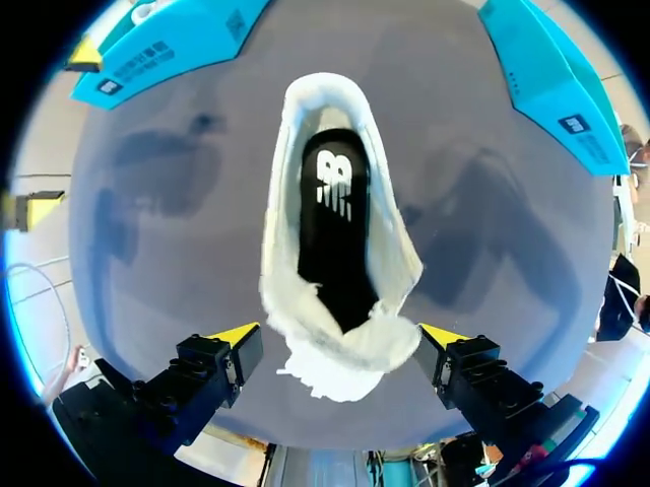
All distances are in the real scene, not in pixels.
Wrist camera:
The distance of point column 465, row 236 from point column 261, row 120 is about 26.6 cm.
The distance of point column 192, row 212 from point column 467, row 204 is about 32.2 cm.
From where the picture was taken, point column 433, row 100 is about 19.2 cm away.
